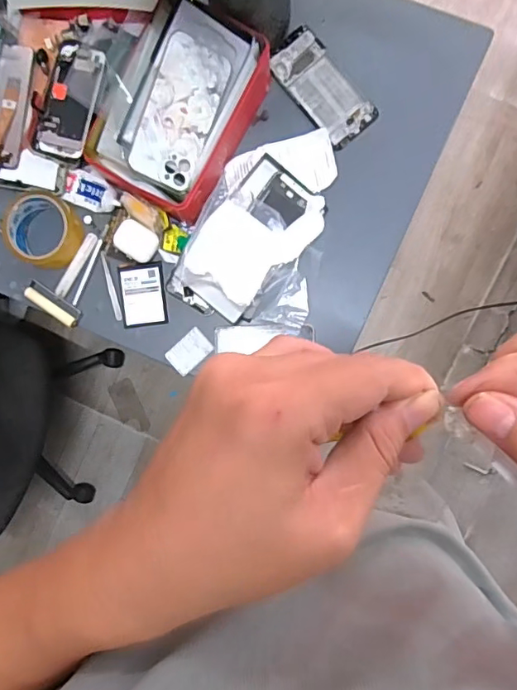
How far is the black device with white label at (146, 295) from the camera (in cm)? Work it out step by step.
Endpoints: (139, 264), (146, 326)
Physical span: about 8.6 cm
Span in pixels = sqrt((146 - 139)^2 + (326 - 264)^2) = 62 px
Focal length: about 510 px
Depth = focal length * physical span / span in pixels = 510 * 8.6 / 62 = 70.7 cm
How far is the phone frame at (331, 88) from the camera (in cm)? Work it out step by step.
Endpoints: (285, 40), (362, 132)
Physical span: about 15.6 cm
Span in pixels = sqrt((362 - 285)^2 + (132 - 40)^2) = 120 px
Depth = focal length * physical span / span in pixels = 510 * 15.6 / 120 = 66.3 cm
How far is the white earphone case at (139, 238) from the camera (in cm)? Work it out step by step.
Endpoints: (115, 228), (155, 253)
Physical span: about 6.5 cm
Span in pixels = sqrt((155 - 115)^2 + (253 - 228)^2) = 47 px
Depth = focal length * physical span / span in pixels = 510 * 6.5 / 47 = 70.5 cm
